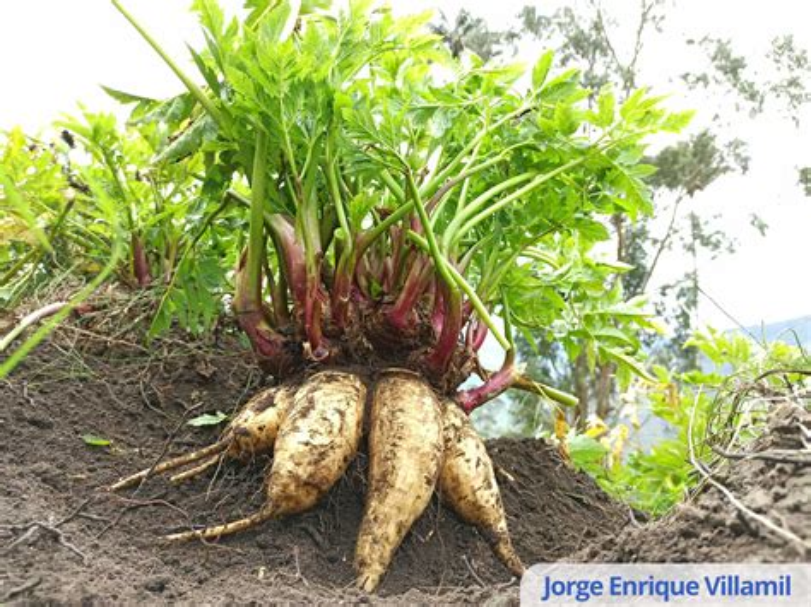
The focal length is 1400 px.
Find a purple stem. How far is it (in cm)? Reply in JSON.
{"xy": [490, 385], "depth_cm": 107.8}
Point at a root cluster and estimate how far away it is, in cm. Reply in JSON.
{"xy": [331, 445], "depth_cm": 95.7}
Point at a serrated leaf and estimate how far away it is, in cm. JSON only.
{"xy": [189, 141], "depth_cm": 99.5}
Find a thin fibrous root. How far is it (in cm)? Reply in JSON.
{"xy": [170, 465], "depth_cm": 100.8}
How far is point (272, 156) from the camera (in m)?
1.015
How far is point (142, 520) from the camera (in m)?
0.950
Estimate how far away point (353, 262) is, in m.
1.004
